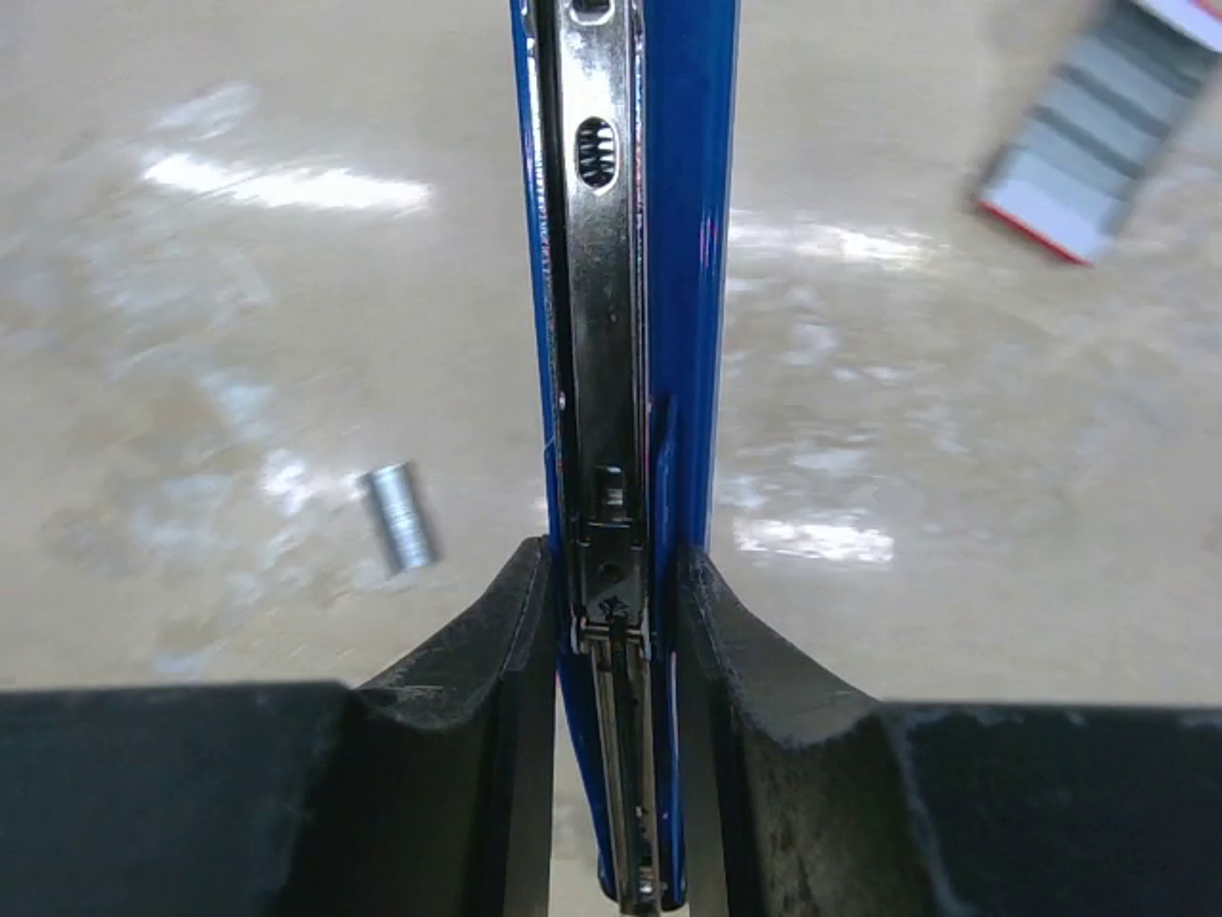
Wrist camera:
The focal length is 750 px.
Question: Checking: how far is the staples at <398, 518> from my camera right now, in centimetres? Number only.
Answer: 25.2

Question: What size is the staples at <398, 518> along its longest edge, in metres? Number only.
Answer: 0.036

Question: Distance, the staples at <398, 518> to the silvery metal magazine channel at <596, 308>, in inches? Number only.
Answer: 6.5

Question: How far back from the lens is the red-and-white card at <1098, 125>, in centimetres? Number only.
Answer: 21.3

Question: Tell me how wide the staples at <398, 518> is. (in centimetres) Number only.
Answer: 1.7

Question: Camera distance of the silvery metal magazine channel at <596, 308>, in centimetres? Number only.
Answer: 10.8

